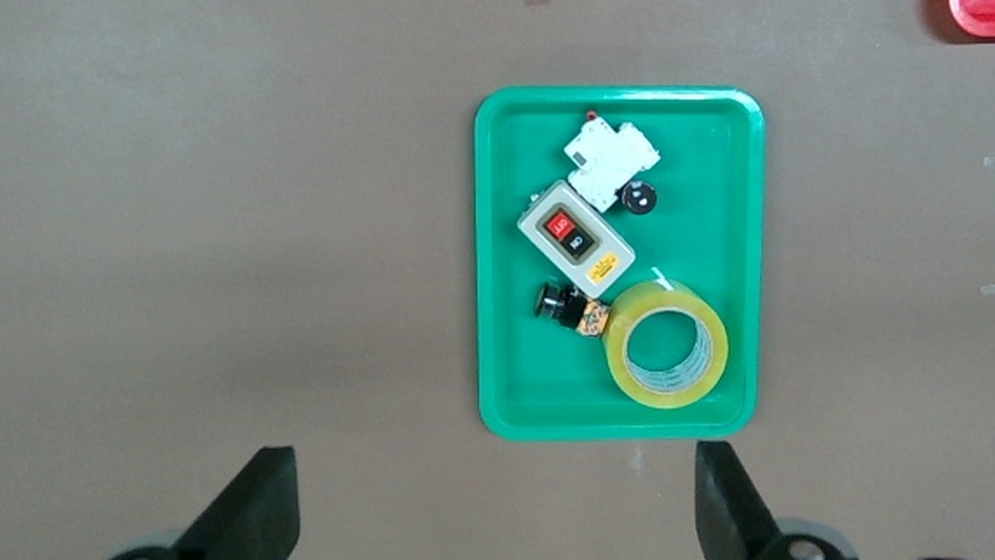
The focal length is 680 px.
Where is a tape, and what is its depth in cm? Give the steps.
Location: (673, 386)
Edge pixels: (617, 299), (708, 391)
Apparent span = sqrt((708 - 617)^2 + (391 - 299)^2) = 129 px
Physical span: about 11.7 cm
Depth = focal length * physical span / apparent span = 680 * 11.7 / 129 = 61.7 cm
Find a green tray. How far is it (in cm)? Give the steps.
Location: (546, 384)
Edge pixels: (618, 88), (618, 437)
Apparent span = 437 - 88 = 349 px
Physical span: about 32.7 cm
Depth = focal length * physical span / apparent span = 680 * 32.7 / 349 = 63.7 cm
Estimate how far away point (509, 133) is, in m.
0.625
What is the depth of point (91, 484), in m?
0.657
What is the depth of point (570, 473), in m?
0.674
